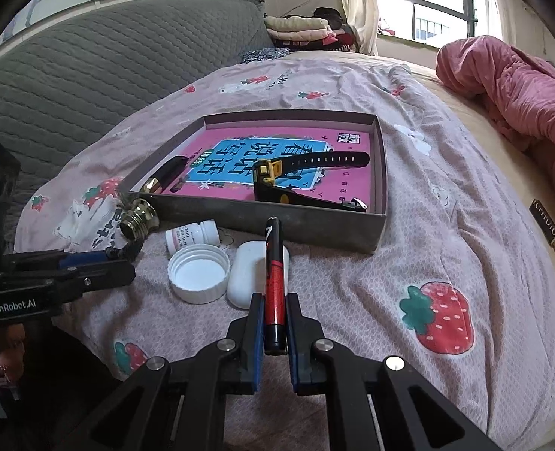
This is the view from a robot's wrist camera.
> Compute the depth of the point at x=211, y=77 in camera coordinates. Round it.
Depth: 29 inches.
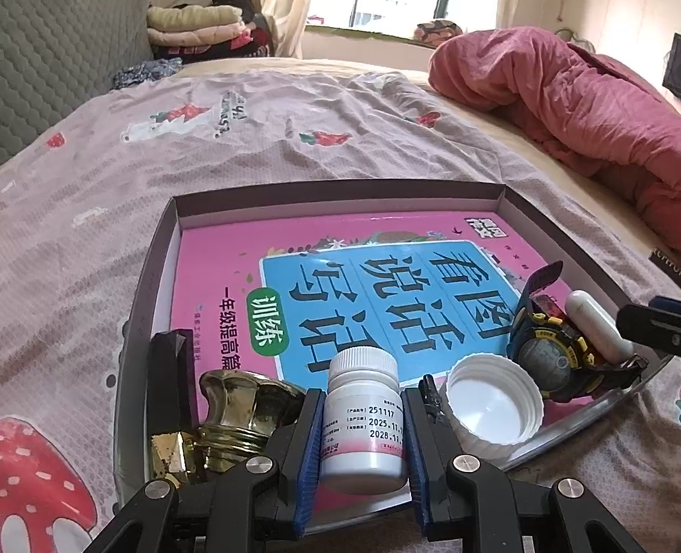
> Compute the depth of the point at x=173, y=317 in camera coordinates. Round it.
Depth: 7 inches.
